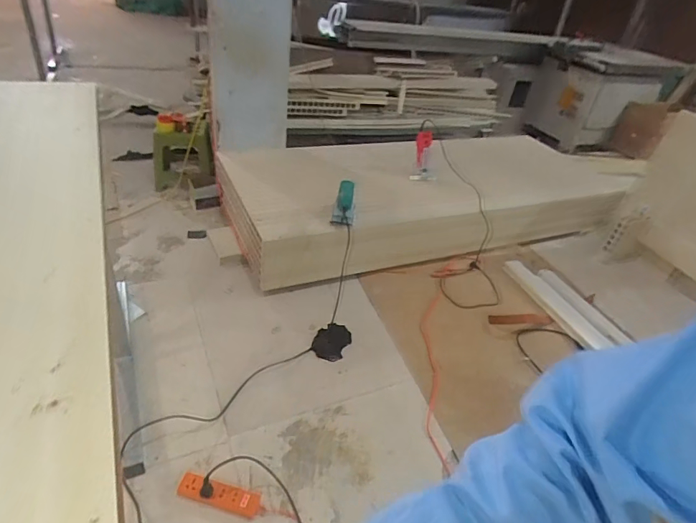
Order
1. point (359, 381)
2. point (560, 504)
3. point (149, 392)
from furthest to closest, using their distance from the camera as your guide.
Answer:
1. point (359, 381)
2. point (149, 392)
3. point (560, 504)

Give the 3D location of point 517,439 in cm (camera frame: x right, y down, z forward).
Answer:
(13.5, 14.1, 35.0)

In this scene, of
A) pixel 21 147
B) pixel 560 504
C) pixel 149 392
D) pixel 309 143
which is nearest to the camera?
pixel 560 504

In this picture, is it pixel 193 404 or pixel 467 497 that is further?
pixel 193 404

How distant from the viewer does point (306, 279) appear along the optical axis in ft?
6.226

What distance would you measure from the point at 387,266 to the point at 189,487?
1.232 metres

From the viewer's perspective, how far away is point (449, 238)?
84.55 inches

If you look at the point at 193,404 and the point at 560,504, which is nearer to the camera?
the point at 560,504

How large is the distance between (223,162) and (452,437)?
5.314 ft

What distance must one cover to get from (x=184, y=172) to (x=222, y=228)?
0.729 meters

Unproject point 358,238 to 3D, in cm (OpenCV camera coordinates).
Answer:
(4.4, -10.0, 188.6)

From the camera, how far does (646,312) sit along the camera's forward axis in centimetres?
208.5

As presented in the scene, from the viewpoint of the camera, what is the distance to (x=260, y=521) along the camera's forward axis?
1.141 metres

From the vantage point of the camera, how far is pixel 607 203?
7.945 ft

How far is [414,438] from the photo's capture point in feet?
4.675

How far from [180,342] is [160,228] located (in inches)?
32.53

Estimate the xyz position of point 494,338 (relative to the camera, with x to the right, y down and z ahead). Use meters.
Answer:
(0.610, 0.321, 1.833)

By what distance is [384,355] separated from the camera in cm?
167.5

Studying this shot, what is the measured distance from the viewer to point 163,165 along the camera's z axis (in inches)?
105.10

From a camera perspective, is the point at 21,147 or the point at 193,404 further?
the point at 193,404

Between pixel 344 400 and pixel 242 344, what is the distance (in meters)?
0.424

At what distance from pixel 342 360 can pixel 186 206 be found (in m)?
1.317

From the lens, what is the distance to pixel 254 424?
1.378 meters
